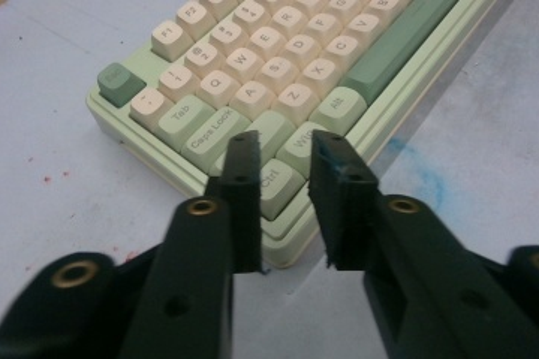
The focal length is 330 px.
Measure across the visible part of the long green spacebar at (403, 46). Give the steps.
Actual span ≈ 1.7 cm
Edges: (387, 32), (413, 54)
Apparent span = √((413 - 387)² + (54 - 32)²) = 34 px
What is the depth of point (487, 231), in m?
0.13
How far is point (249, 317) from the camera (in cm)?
13.4
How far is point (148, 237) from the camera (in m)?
0.16
